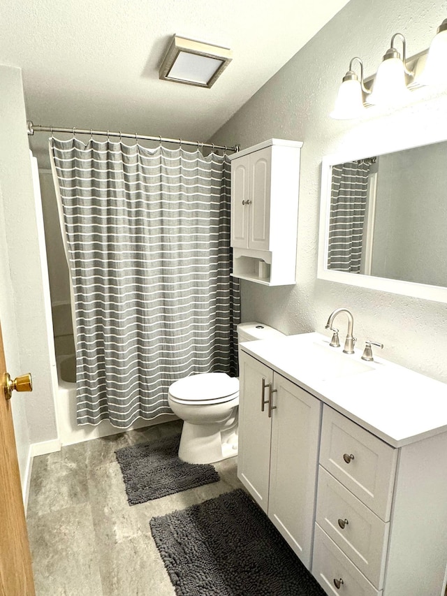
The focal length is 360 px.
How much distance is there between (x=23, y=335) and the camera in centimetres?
213

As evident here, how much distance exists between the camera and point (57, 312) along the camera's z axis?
3.04m

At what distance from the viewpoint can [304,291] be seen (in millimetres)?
2111

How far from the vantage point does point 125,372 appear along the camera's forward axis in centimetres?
237

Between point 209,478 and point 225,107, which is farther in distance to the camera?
point 225,107

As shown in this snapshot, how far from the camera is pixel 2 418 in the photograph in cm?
94

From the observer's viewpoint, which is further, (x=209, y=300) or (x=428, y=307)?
(x=209, y=300)

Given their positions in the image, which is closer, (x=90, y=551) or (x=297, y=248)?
(x=90, y=551)

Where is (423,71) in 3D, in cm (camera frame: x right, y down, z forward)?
(70, -80, 125)

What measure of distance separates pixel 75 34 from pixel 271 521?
8.13ft

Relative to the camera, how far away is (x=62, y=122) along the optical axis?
2.56 m

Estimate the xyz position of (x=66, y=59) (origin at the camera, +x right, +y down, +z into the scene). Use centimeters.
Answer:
(-82, -125, 185)

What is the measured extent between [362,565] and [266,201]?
1684 mm

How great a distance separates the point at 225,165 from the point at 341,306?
136cm

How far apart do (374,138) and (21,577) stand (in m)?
2.01

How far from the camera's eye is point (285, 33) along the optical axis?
1831 millimetres

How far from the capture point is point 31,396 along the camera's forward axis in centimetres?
220

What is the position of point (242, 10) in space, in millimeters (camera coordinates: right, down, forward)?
(85, -1314, 1623)

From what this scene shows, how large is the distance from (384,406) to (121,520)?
140 cm

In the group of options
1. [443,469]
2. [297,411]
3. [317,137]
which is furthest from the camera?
[317,137]

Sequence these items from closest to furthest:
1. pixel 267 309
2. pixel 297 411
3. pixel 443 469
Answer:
pixel 443 469
pixel 297 411
pixel 267 309

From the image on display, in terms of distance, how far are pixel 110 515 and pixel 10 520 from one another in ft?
3.26

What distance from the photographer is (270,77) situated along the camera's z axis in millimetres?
2217
